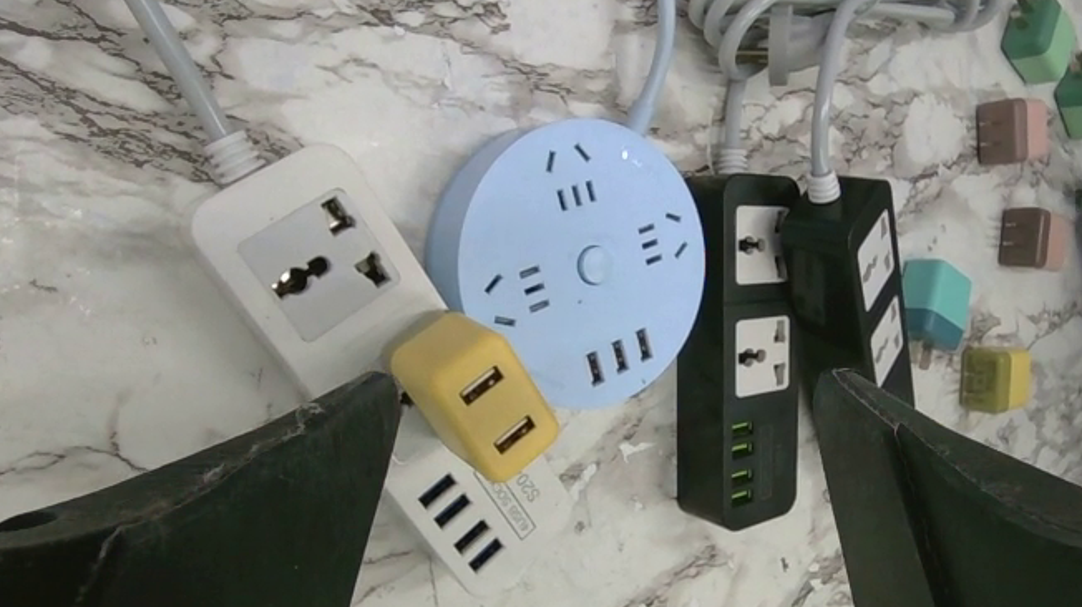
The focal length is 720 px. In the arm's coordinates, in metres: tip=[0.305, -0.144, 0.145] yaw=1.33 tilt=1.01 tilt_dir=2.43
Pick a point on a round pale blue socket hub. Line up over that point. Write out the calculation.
Round pale blue socket hub: at (573, 262)
Spot straight below the gripper: (494, 365)
Offset right in the picture ≈ 0.053 m
Offset up in the picture ≈ 0.030 m
Picture right, in the arm's axes = (cos(yaw), sin(yaw)) = (cos(1.33), sin(1.33)) = (0.238, 0.971)
Picture up, in the arm's axes = (-sin(yaw), cos(yaw)) = (-0.971, 0.238)
Move = offset right * picture right + offset up * picture up = 0.053 * (0.238, 0.971) + 0.030 * (-0.971, 0.238) = (-0.017, 0.059) m
New position = tip + move = (0.305, -0.144) + (-0.017, 0.059) = (0.288, -0.085) m
Distance to move = sqrt((-0.017)^2 + 0.059^2) = 0.061 m
Lined up already (within 0.02 m)? 0.061 >= 0.02, so no
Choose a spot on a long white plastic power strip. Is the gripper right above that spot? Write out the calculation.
Long white plastic power strip: at (319, 266)
Spot straight below the gripper: (494, 365)
Offset right in the picture ≈ -0.033 m
Offset up in the picture ≈ 0.027 m
Picture right, in the arm's axes = (cos(yaw), sin(yaw)) = (cos(1.33), sin(1.33)) = (0.238, 0.971)
Picture up, in the arm's axes = (-sin(yaw), cos(yaw)) = (-0.971, 0.238)
Move = offset right * picture right + offset up * picture up = -0.033 * (0.238, 0.971) + 0.027 * (-0.971, 0.238) = (-0.034, -0.026) m
New position = tip + move = (0.305, -0.144) + (-0.034, -0.026) = (0.271, -0.170) m
Distance to move = sqrt((-0.034)^2 + (-0.026)^2) = 0.043 m
Lined up (within 0.02 m)? 0.043 >= 0.02, so no
